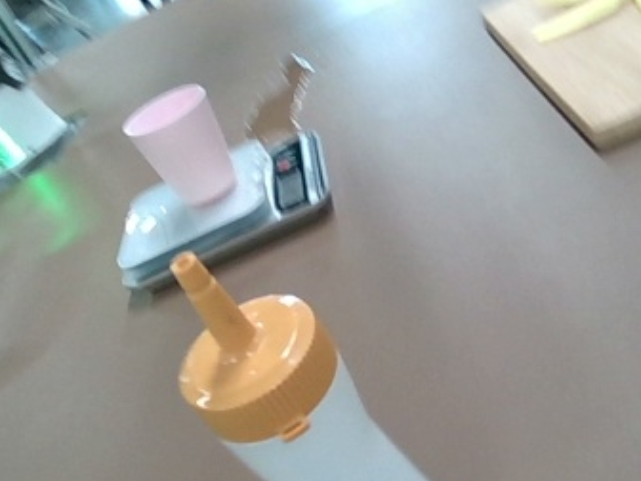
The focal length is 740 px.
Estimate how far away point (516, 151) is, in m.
0.581
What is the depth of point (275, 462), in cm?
25.5
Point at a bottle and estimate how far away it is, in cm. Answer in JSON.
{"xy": [266, 378], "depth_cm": 23.7}
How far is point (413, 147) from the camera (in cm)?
65.9
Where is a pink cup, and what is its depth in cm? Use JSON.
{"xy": [172, 128], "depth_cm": 60.3}
